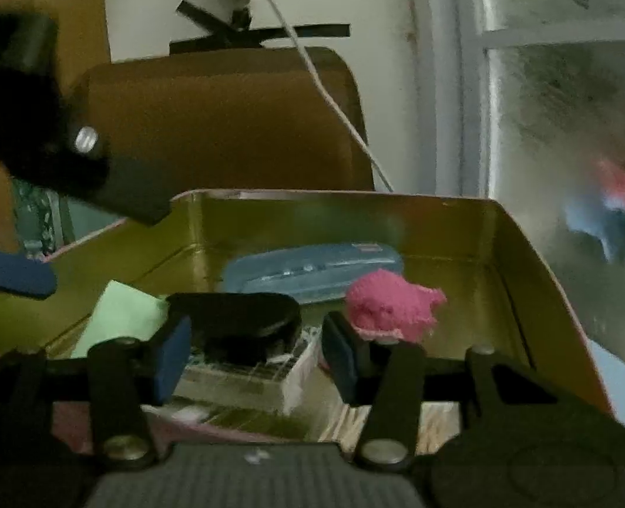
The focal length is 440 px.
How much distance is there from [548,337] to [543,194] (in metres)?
0.328

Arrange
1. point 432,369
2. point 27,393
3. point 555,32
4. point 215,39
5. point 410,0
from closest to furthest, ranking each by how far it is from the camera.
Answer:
point 27,393 < point 432,369 < point 555,32 < point 215,39 < point 410,0

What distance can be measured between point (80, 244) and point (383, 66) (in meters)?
0.451

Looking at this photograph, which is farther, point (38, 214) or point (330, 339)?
point (38, 214)

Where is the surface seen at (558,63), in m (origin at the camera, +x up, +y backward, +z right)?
(0.196, -0.389, 0.275)

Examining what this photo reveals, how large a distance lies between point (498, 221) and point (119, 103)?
41.1cm

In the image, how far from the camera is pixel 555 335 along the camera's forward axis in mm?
188

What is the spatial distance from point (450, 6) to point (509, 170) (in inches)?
9.09

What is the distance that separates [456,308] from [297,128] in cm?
29.0

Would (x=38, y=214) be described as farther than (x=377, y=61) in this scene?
No

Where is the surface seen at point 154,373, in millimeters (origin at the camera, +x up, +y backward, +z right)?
(-27, -89, -34)

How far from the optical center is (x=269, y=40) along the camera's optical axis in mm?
490

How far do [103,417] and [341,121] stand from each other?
0.494m

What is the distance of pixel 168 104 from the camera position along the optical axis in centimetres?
45.4

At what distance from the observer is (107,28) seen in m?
0.426

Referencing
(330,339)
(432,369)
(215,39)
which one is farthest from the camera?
(215,39)

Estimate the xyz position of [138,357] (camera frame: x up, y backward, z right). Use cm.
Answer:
(-2.4, -9.3, -3.9)

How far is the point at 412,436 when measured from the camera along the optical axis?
0.210 feet

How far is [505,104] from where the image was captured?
496 millimetres

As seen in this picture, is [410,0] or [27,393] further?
[410,0]

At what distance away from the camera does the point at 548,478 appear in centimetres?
5.0

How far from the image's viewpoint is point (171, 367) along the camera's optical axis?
10.3 centimetres

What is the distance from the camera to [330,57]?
499 millimetres
